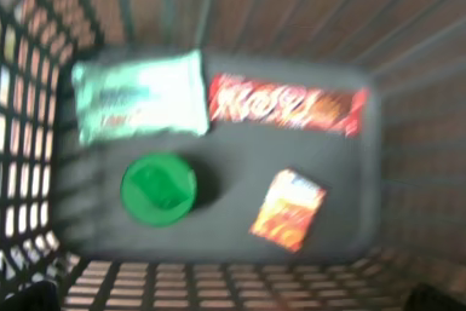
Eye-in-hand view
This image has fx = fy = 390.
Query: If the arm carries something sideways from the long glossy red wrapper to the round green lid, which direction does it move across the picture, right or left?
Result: Left.
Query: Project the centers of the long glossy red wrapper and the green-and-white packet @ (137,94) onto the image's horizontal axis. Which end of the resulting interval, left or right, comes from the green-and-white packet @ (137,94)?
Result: Left.
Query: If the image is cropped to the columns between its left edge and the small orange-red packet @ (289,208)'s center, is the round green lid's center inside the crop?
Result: Yes.
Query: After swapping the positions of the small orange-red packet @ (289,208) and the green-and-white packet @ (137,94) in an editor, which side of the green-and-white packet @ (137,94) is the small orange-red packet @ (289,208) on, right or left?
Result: Left.
